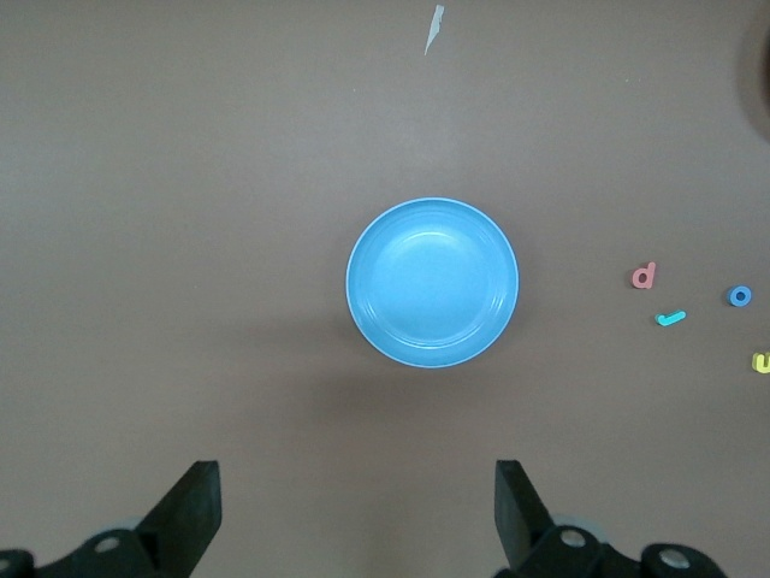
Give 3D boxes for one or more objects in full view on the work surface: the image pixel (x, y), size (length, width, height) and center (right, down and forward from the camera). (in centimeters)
1. blue plate: [432, 282]; [19.2, 19.1, 2.0]; [5.4, -0.6, 54.6] cm

